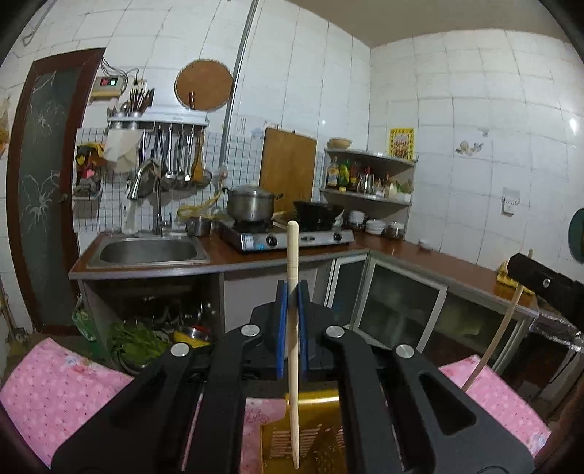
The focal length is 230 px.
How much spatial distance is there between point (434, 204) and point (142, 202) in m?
1.98

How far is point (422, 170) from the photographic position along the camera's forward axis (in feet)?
5.04

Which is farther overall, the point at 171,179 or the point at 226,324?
the point at 171,179

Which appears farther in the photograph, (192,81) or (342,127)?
(342,127)

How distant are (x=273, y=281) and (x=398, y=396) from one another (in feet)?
3.39

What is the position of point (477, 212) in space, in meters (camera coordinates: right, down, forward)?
(1.305, -0.141, 1.178)

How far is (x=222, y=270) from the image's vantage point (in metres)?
0.83

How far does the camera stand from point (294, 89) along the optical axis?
56.46 inches

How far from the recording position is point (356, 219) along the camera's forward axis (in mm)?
1806

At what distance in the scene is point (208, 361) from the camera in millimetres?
65

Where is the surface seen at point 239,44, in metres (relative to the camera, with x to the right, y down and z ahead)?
(-0.354, -1.273, 1.101)

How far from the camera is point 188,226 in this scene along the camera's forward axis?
1193 mm

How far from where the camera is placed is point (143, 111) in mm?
912

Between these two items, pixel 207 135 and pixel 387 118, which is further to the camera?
pixel 387 118

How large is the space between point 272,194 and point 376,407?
110.3 cm

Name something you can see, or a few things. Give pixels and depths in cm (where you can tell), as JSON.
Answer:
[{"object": "yellow slotted plastic utensil holder", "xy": [310, 434]}, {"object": "tabletop", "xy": [62, 394]}, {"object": "pale wooden chopstick", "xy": [293, 292], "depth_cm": 11.4}]

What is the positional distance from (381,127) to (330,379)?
219.6 centimetres

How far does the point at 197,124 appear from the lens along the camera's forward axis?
1.07 meters
